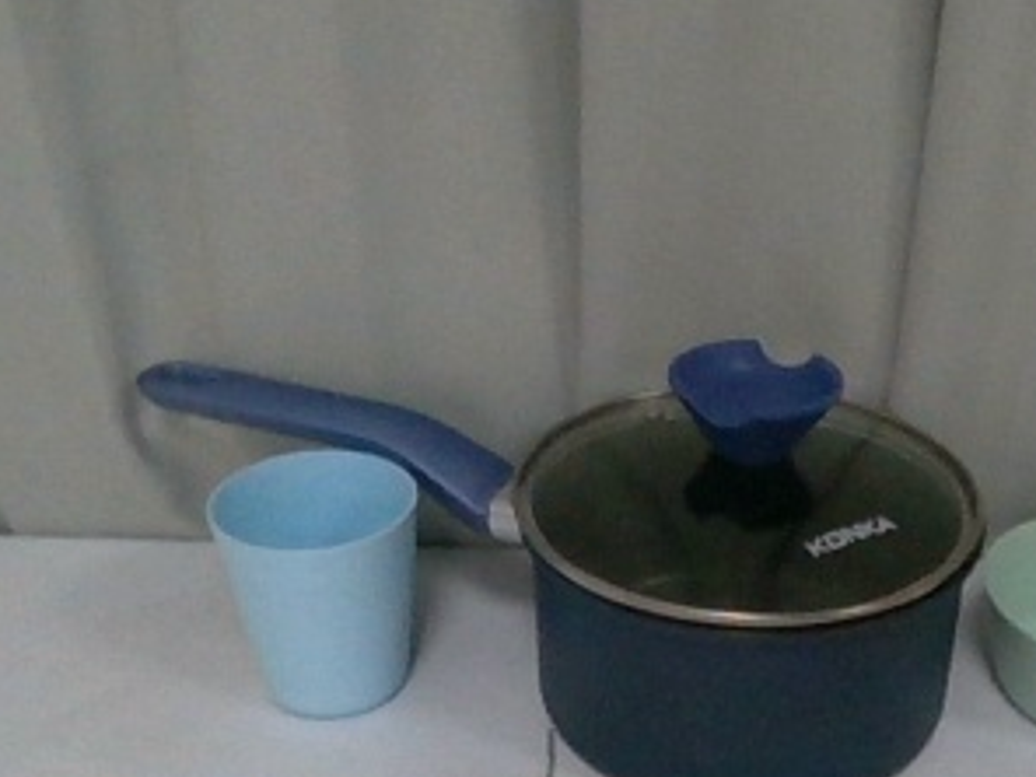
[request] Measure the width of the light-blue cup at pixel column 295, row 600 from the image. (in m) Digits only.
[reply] 0.066
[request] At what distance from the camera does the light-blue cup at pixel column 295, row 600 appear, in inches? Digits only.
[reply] 19.9
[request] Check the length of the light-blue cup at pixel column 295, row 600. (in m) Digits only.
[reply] 0.102
